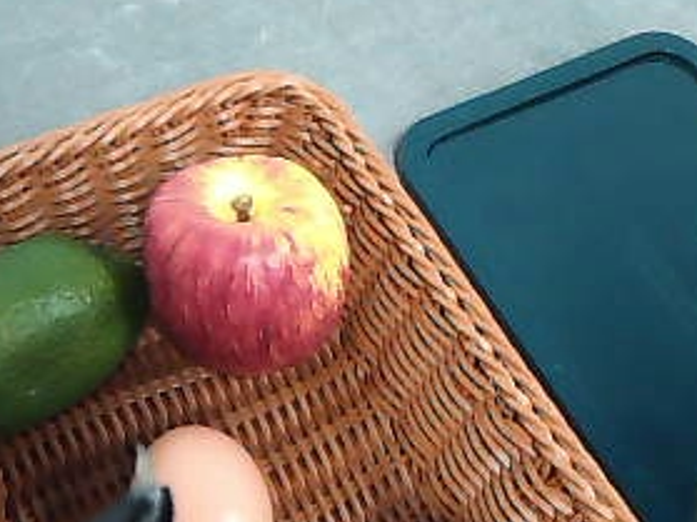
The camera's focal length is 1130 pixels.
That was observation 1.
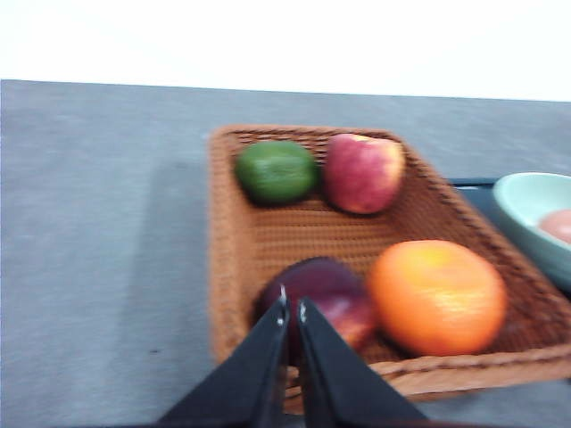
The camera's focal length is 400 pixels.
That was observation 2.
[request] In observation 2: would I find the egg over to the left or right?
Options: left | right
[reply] right
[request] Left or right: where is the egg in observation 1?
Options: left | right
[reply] left
